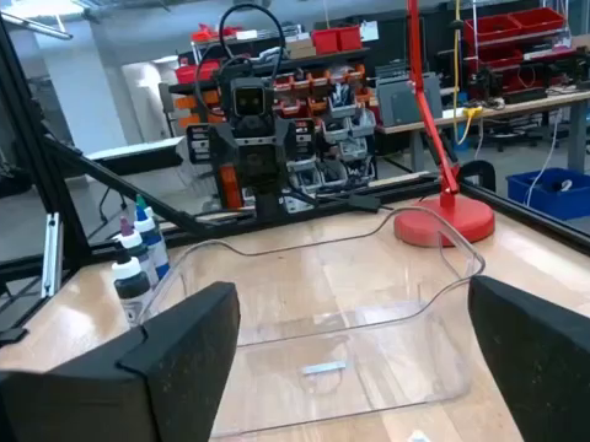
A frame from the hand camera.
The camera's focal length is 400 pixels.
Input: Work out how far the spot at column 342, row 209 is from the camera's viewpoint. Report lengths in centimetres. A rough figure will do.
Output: 77 cm, roughly.
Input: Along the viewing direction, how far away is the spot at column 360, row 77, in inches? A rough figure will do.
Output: That's 91 in.
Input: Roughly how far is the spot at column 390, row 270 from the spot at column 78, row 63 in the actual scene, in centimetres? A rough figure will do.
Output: I'd say 479 cm.
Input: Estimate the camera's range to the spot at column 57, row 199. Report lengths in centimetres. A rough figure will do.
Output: The spot at column 57, row 199 sits about 72 cm away.
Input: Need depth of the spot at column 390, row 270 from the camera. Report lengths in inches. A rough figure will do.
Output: Roughly 20 in.
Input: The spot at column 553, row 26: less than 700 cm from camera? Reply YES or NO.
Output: YES.
